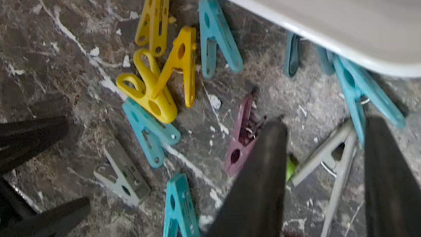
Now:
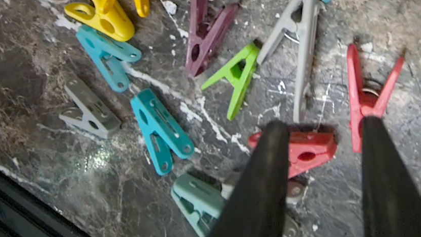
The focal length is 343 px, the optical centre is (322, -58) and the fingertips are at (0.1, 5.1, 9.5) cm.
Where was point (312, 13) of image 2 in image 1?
[351, 155]
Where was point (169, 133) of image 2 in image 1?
[187, 225]
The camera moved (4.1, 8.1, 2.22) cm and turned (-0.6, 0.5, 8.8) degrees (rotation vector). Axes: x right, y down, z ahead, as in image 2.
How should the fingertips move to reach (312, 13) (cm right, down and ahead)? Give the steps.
Same point in image 1: (351, 155)
Lens distortion: small, but non-square pixels can throw off triangulation
Depth ≈ 19.5 cm
Right of the camera ≈ -0.6 cm
Down from the camera ≈ 3.8 cm
From the fingertips = (right, down, depth) − fingertips = (-0.6, 3.8, 19.5) − (0.1, 5.1, 9.5) = (-0.7, -1.3, 10.0) cm
Is that point where the fingertips would close? no
